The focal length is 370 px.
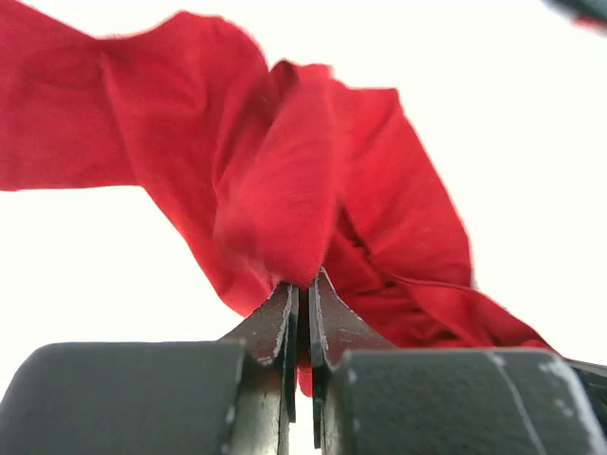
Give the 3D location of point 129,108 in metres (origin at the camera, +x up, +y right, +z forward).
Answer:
(0.095, -0.142, 0.292)

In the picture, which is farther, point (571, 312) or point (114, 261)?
point (571, 312)

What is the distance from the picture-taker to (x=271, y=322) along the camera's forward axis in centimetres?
8.9

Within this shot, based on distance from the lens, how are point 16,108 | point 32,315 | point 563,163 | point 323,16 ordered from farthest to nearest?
point 563,163
point 323,16
point 32,315
point 16,108

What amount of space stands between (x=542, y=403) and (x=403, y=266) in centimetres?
34.3

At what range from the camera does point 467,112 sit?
0.40 metres

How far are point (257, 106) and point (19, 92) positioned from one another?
0.598ft

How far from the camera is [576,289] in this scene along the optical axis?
0.45 metres

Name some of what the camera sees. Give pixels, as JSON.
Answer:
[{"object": "cloth", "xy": [285, 190]}]

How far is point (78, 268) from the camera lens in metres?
0.31

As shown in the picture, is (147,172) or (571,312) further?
(571,312)

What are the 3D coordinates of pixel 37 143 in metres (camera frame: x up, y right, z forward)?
(0.067, -0.212, 0.286)

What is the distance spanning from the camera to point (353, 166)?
350 mm

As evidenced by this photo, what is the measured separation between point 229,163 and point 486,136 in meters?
0.28

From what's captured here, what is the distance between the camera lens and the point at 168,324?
1.090 feet

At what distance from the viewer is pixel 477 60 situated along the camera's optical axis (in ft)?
1.30

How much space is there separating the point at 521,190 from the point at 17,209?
0.49 m

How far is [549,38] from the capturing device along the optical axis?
1.368 ft
